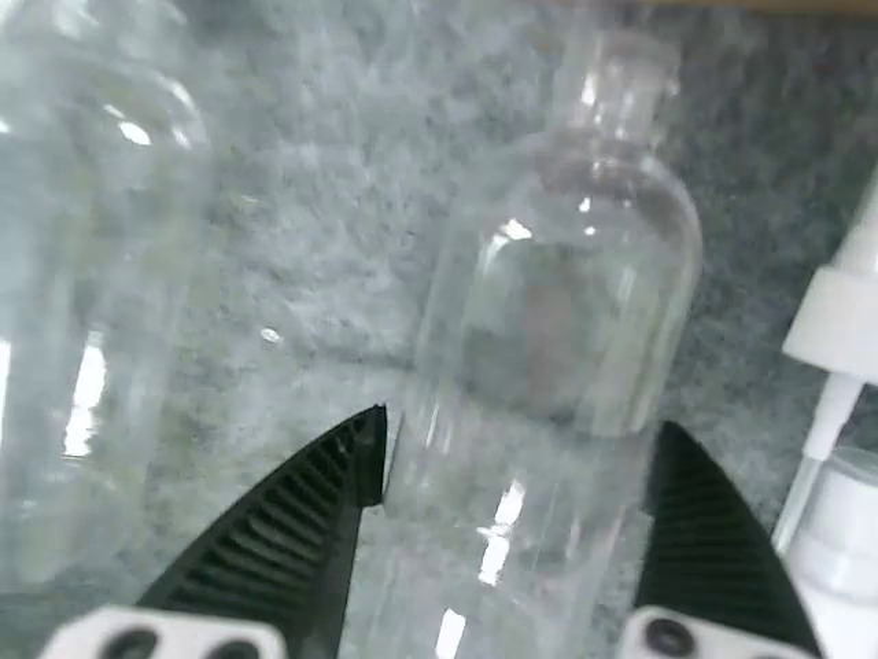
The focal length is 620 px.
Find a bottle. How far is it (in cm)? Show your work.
Location: (568, 271)
Opposite edges: (423, 325), (661, 389)
Size in pixels = sqrt((661 - 423)^2 + (389 - 325)^2) = 246 px
Real size ≈ 5.2 cm
Distance = focal length * real size / size in pixels = 620 * 5.2 / 246 = 13.1 cm
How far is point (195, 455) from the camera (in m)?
0.145
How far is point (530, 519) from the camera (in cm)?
14.2
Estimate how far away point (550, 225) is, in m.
0.124
